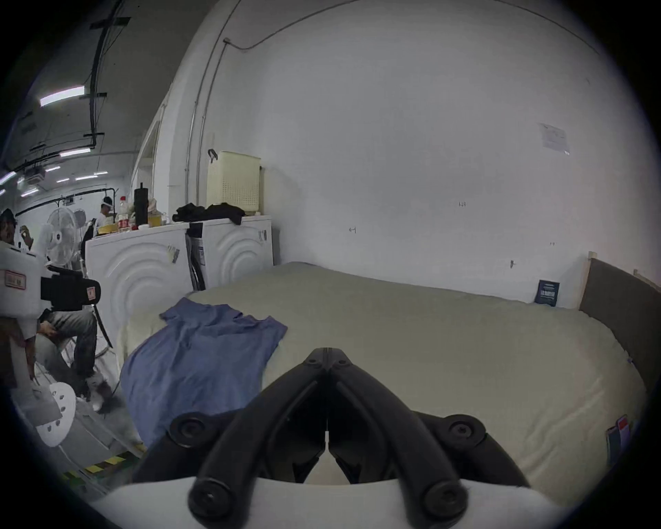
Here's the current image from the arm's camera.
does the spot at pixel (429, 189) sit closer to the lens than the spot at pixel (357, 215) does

Yes

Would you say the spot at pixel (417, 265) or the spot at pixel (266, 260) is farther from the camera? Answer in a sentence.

Between the spot at pixel (417, 265) and the spot at pixel (266, 260), the greater distance from the camera belongs to the spot at pixel (266, 260).

